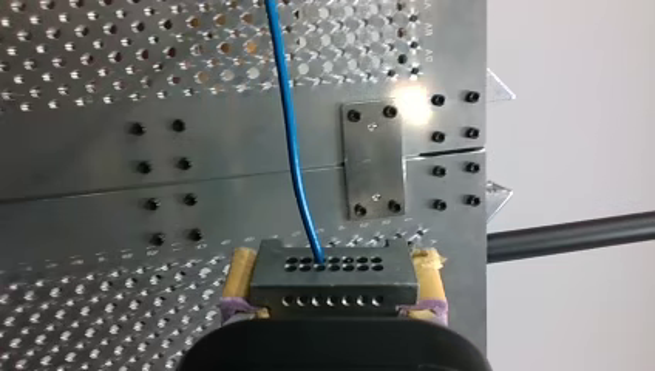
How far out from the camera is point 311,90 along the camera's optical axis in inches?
14.80

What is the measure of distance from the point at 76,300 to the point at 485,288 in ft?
1.181

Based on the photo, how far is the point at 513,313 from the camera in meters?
0.495

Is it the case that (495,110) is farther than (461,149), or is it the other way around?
(495,110)

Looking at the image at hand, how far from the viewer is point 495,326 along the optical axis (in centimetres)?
49.8

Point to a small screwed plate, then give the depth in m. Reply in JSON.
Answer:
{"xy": [373, 161], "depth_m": 0.392}

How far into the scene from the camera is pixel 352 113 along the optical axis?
14.91 inches

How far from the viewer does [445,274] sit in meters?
0.429

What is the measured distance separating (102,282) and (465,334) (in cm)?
32.8

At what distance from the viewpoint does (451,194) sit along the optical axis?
41.1cm

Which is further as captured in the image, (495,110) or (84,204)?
(495,110)

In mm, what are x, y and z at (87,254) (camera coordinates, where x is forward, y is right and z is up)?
(381, -197, -45)

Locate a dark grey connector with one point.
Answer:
(332, 286)

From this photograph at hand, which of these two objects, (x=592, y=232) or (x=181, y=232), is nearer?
(x=181, y=232)

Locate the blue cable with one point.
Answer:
(291, 132)

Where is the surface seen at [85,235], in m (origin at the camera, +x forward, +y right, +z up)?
(0.378, -0.197, -0.030)

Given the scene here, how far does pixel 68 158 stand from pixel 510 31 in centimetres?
39.3

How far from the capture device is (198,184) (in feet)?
1.250

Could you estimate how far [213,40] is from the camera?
0.358m

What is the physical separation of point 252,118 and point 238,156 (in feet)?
0.110
